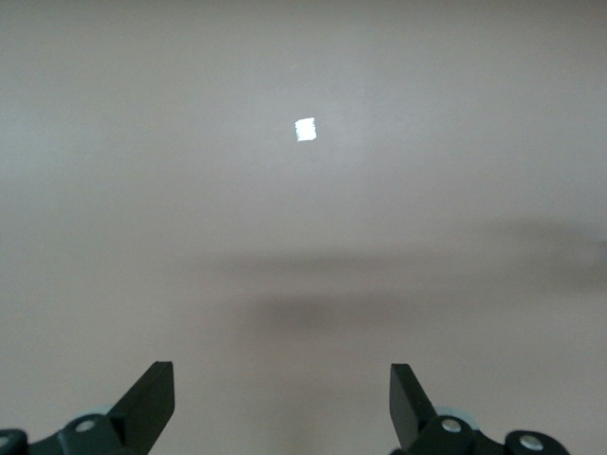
In camera coordinates, the spot at <516, 26> has a depth of 19.9 inches.
The estimated depth of the spot at <273, 156> from the camera is 21.9 inches.
The spot at <323, 118> lies at roughly 21.3 inches from the camera.
The spot at <570, 209> lies at roughly 21.4 inches from the camera.
